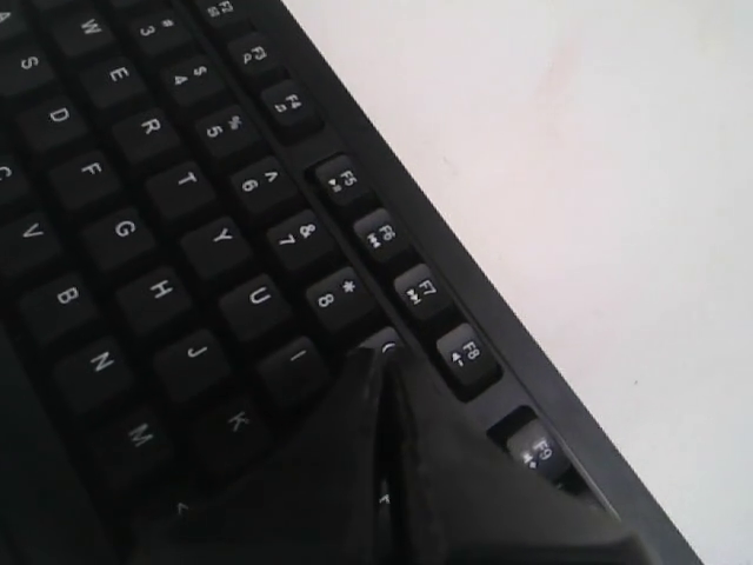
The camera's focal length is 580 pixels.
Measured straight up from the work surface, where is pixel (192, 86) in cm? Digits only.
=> 2.6
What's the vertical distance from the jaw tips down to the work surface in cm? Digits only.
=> 4.3
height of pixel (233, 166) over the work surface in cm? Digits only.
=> 2.4
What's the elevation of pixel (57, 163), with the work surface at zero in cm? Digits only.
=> 2.5
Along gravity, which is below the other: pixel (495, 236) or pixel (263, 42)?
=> pixel (495, 236)
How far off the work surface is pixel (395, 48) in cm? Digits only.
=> 0.0
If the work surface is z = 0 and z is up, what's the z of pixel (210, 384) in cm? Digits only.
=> 2.5
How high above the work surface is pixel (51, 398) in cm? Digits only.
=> 2.3
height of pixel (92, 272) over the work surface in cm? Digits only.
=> 2.4
